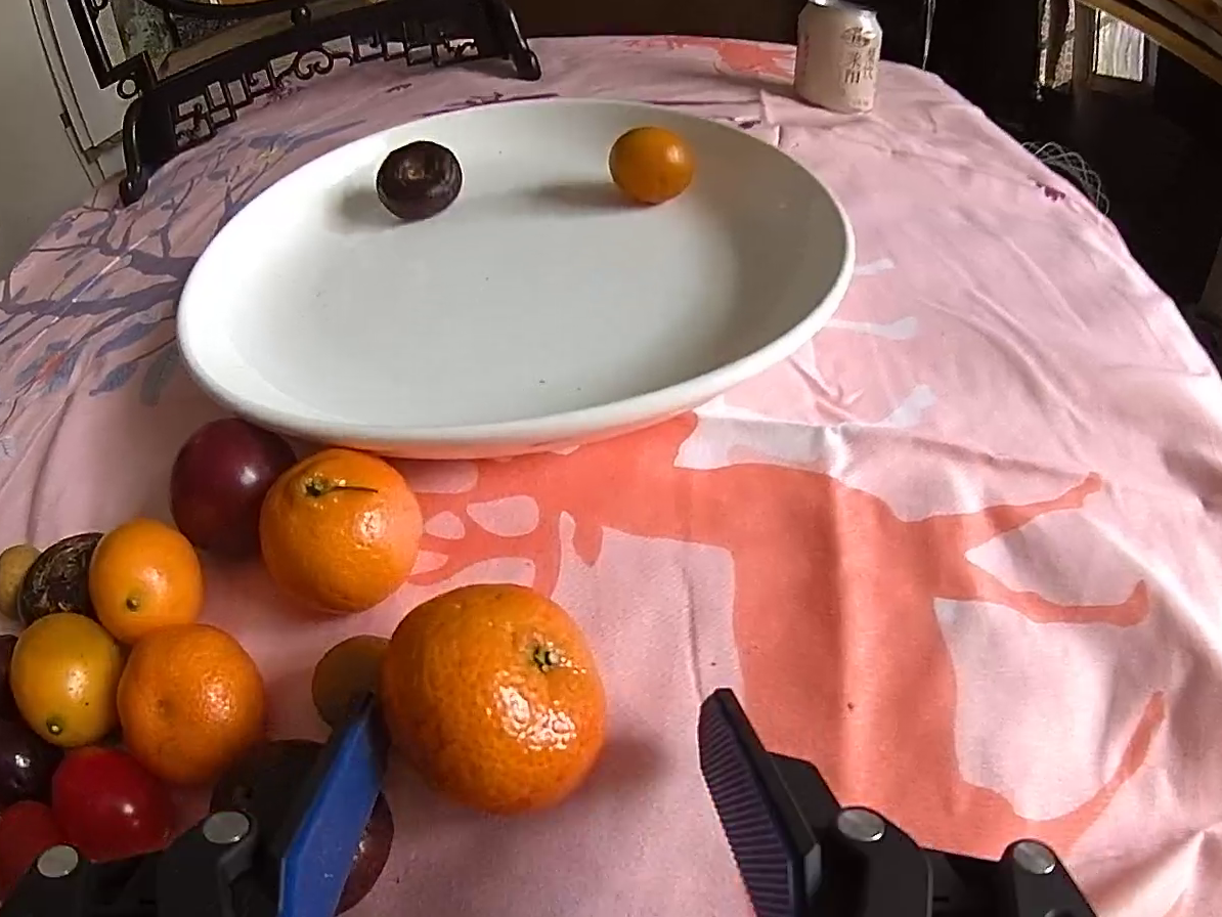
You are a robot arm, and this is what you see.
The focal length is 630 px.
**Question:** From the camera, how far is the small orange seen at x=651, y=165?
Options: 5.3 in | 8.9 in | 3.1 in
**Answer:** 8.9 in

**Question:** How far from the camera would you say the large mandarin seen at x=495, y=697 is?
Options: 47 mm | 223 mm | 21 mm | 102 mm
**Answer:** 102 mm

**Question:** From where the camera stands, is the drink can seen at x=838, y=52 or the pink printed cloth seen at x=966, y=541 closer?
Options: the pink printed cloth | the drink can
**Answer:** the pink printed cloth

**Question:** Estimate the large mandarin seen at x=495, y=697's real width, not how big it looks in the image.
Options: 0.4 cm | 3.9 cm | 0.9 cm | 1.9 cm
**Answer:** 3.9 cm

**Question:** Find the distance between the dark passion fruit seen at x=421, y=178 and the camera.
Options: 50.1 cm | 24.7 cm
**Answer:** 24.7 cm

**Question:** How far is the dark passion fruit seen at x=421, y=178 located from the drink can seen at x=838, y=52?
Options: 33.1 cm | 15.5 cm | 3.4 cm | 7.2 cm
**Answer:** 33.1 cm

